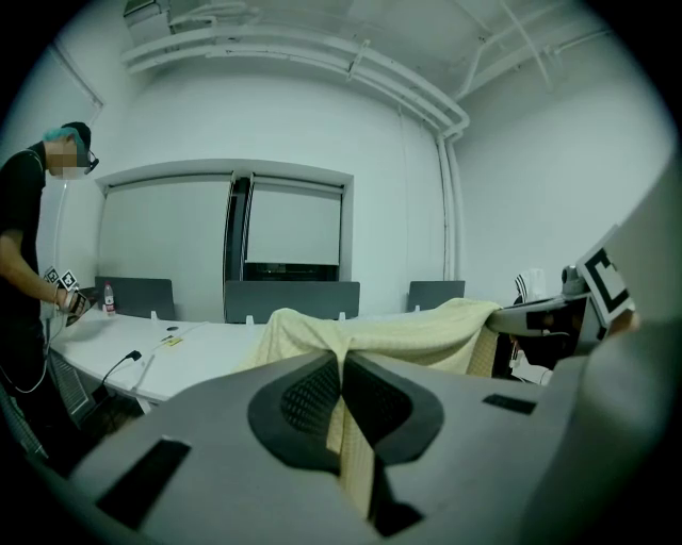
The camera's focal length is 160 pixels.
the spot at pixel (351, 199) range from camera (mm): 1096
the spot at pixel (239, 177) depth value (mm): 960
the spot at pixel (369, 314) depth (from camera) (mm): 1127
